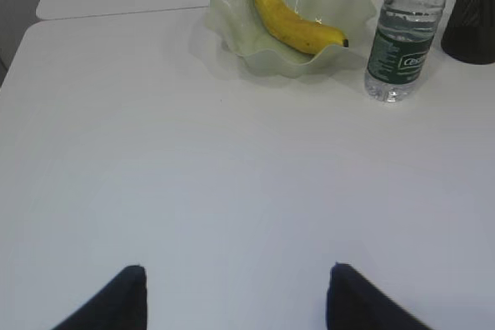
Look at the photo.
Input: Give me the side offset to the bottle at pixel x=408, y=22, measured from the fingertips. A rough figure will do.
Output: About 18 cm right.
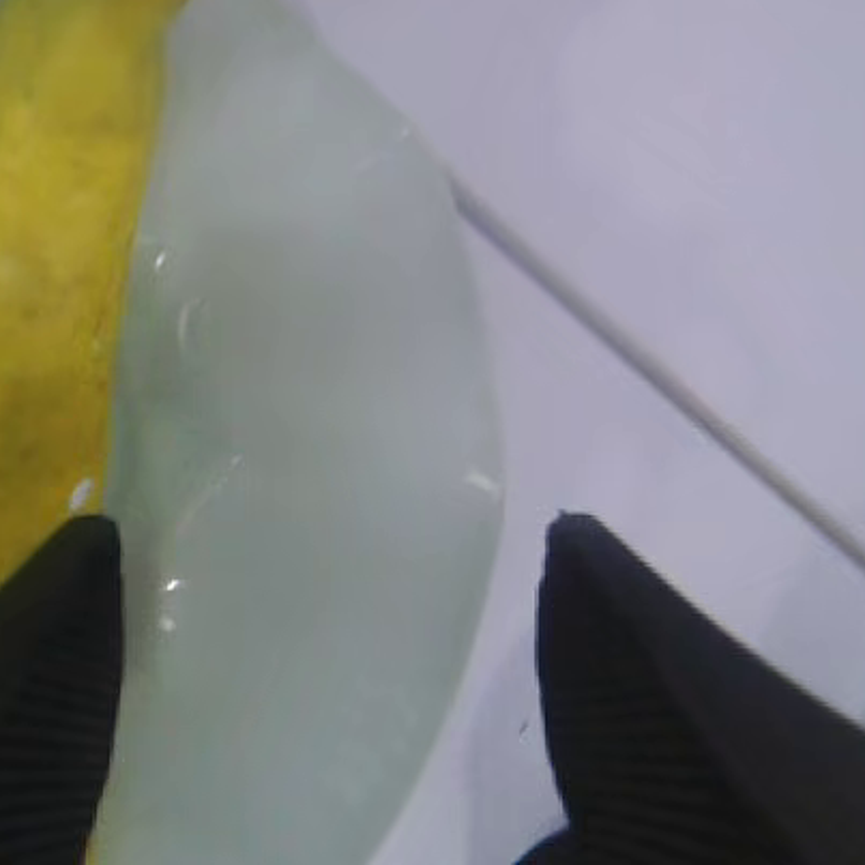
Input: Give me the side offset to the banana at pixel x=20, y=273, measured from the fingertips. A rough figure will do.
Output: About 5 cm left.
